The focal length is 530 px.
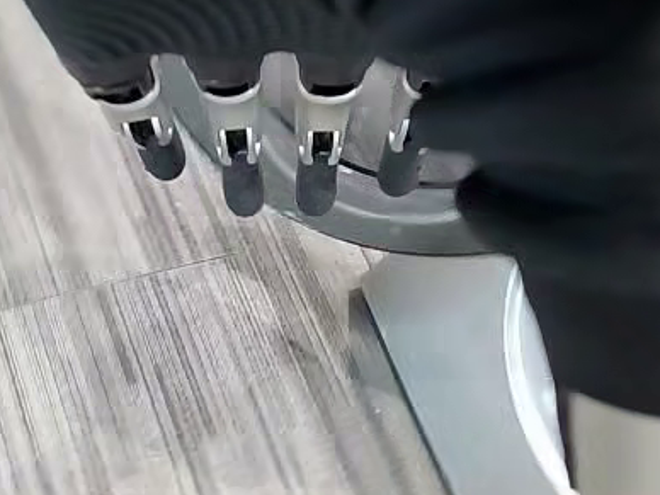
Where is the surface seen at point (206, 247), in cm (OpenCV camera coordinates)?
(-16.1, 0.0, 68.2)

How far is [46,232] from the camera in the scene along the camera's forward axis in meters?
0.61

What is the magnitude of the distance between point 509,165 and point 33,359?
2.003 ft

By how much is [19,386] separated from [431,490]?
0.51 meters

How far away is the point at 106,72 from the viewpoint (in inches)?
3.90

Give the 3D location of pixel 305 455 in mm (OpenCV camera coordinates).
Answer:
(-31, 252, 632)

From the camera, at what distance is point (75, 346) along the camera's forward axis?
0.57m

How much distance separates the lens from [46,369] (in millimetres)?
554

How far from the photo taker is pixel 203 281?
66.2cm

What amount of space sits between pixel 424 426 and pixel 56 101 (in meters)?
0.64

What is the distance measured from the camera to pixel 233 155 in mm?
163

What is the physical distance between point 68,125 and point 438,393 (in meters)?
0.58

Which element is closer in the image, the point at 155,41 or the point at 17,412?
the point at 155,41

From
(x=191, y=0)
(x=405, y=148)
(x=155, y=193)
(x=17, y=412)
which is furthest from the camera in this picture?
(x=155, y=193)

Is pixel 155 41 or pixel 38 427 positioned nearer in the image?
pixel 155 41

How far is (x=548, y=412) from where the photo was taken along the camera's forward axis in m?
0.54

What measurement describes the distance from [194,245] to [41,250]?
178 millimetres

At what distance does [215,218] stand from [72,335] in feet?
0.76

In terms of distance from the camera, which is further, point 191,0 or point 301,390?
point 301,390

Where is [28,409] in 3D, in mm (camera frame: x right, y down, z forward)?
(-318, 170, 533)

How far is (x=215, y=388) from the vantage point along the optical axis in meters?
0.62

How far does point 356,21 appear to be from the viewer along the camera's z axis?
0.231 feet

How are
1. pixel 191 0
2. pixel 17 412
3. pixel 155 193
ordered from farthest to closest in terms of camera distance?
pixel 155 193, pixel 17 412, pixel 191 0
